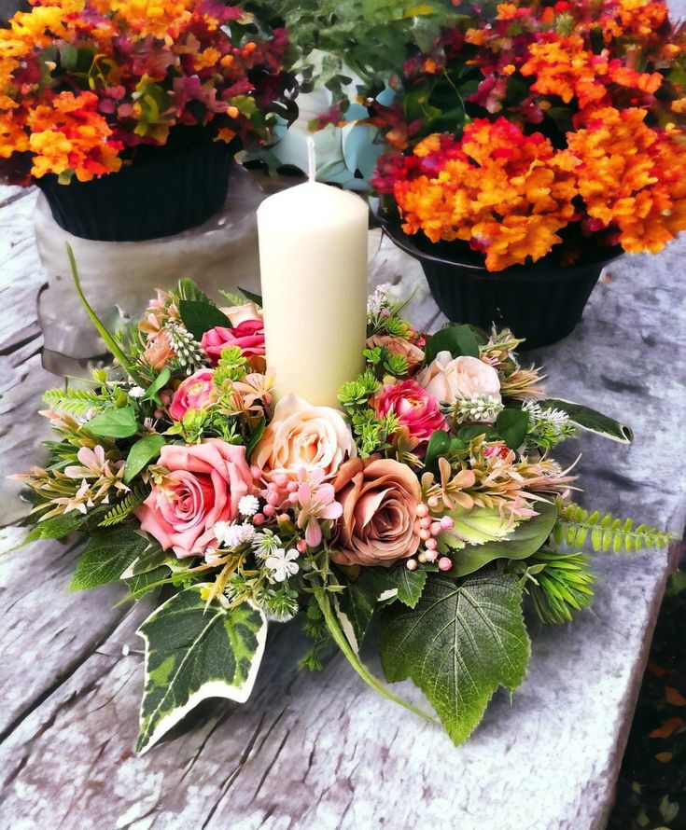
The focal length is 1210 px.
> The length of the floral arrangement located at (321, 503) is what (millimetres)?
372mm
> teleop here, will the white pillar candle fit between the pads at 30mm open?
no
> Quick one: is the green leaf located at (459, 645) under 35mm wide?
no
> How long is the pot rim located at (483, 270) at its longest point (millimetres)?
182mm
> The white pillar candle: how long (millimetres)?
129mm
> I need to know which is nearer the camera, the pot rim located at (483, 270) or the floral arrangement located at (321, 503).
the floral arrangement
